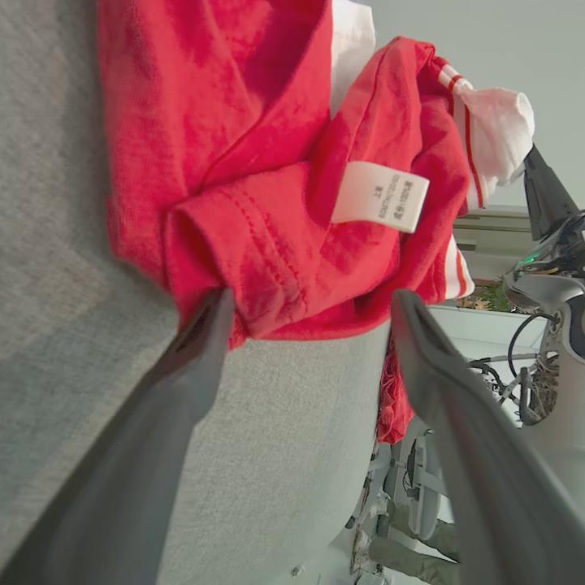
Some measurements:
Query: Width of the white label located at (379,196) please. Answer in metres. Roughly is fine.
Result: My estimate is 0.02 metres.
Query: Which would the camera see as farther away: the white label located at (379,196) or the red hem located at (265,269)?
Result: Farther: the white label
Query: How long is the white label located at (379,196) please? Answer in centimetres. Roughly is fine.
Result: Roughly 3 centimetres at its longest.
